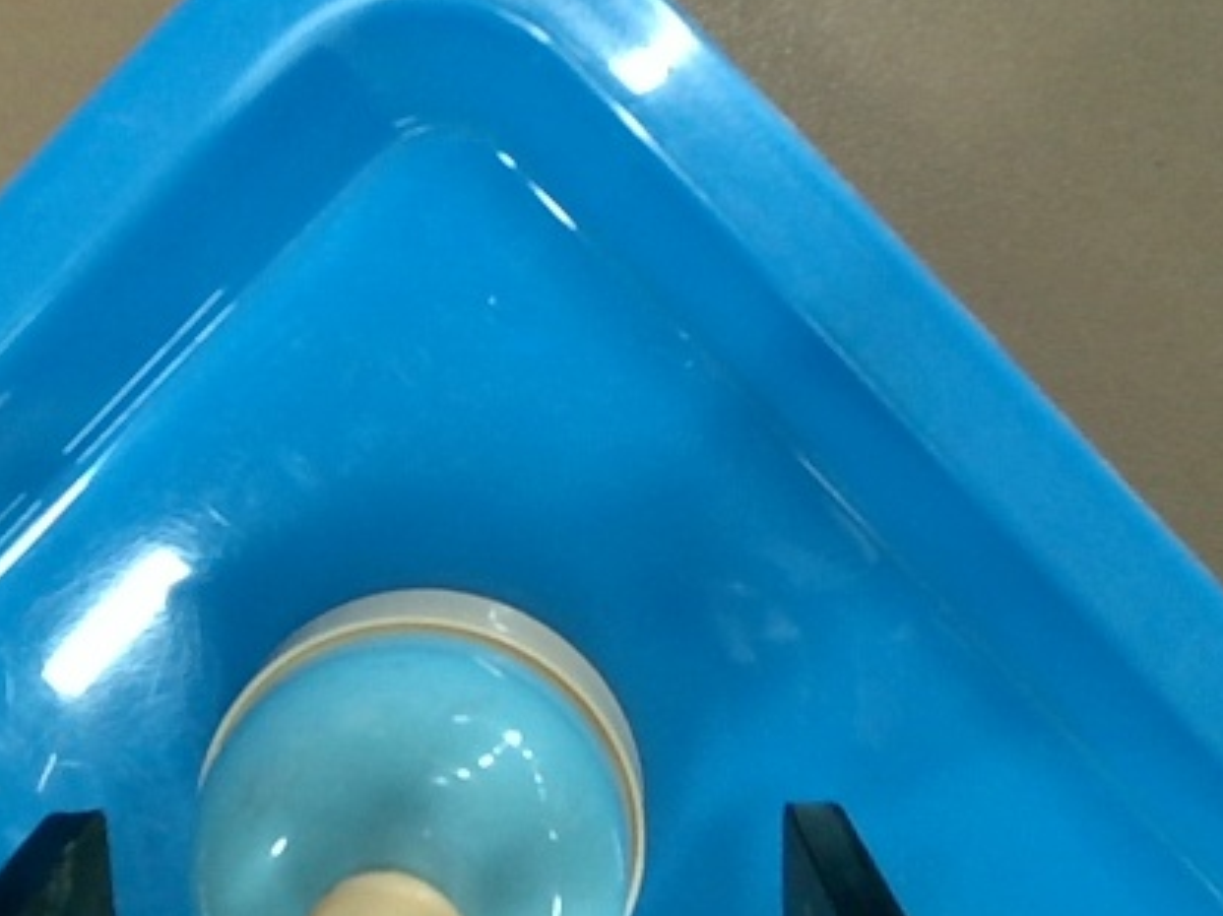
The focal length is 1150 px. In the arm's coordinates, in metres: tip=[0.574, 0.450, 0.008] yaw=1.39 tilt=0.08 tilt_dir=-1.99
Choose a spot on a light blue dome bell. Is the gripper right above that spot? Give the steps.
Light blue dome bell: pixel (418, 867)
Spot straight below the gripper: (445, 828)
Error right in the picture ≈ 0.000 m
Error up in the picture ≈ 0.009 m (measured in the arm's xy plane; from this camera angle, the point appears below the landing spot)
Picture right, in the arm's axes = (cos(yaw), sin(yaw)) = (cos(1.39), sin(1.39)) = (0.180, 0.984)
Picture up, in the arm's axes = (-sin(yaw), cos(yaw)) = (-0.984, 0.180)
Move = error right · picture right + error up · picture up = 0.000 · (0.180, 0.984) + 0.009 · (-0.984, 0.180) = (-0.009, 0.002) m
Target = tip + move = (0.574, 0.450) + (-0.009, 0.002) = (0.565, 0.452) m
Length of the move = √((-0.009)² + 0.002²) = 0.009 m
Lined up (within 0.02 m)? 0.009 < 0.02, so yes
